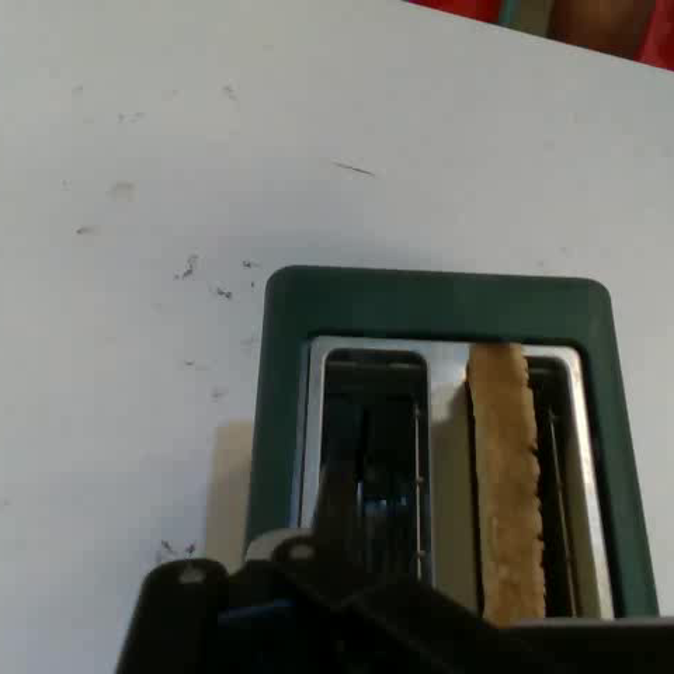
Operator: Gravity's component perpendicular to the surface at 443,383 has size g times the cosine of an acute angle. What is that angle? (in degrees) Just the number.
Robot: 5
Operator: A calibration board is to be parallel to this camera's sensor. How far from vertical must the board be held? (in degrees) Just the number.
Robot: 59
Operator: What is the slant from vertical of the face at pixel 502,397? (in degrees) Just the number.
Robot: 72
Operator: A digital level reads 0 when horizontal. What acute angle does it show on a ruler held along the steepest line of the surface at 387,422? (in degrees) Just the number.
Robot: 84
